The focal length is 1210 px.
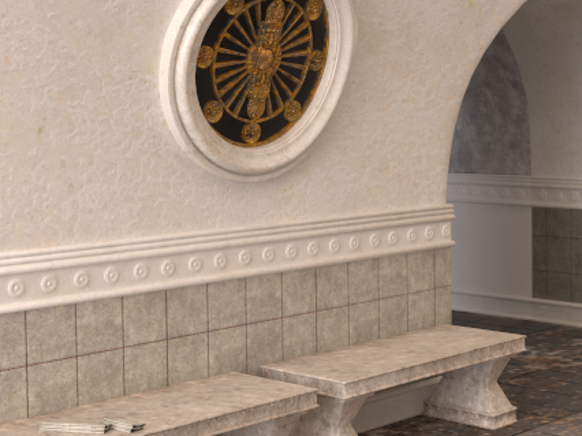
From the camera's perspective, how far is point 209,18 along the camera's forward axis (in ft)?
18.5

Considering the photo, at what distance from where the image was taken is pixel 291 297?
647 centimetres

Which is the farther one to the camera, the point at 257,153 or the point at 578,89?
the point at 578,89

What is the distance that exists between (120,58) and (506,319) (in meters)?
5.70

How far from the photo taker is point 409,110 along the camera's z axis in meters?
6.94

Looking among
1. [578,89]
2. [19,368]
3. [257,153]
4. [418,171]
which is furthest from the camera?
[578,89]

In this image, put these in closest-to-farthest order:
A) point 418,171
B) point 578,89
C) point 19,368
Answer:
point 19,368, point 418,171, point 578,89

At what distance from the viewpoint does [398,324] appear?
23.2 ft

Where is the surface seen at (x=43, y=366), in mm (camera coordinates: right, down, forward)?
(-1072, 645, 5461)

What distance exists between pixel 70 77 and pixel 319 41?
62.3 inches

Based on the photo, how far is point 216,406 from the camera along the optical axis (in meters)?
5.50

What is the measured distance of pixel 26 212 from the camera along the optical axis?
535cm

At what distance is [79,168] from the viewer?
18.0 feet

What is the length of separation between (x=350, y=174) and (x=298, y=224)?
471mm

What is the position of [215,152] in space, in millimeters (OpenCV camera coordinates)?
(-360, -316, 5875)

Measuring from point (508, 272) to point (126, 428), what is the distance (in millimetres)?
5847

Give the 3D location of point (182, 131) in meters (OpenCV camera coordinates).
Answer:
(-0.51, -0.41, 5.76)

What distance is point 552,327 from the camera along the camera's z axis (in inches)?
389

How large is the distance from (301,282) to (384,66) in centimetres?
128

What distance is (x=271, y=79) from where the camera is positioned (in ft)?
20.0

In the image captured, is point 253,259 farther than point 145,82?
Yes

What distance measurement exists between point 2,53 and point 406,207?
2787 millimetres

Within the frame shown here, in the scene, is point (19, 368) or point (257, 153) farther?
point (257, 153)
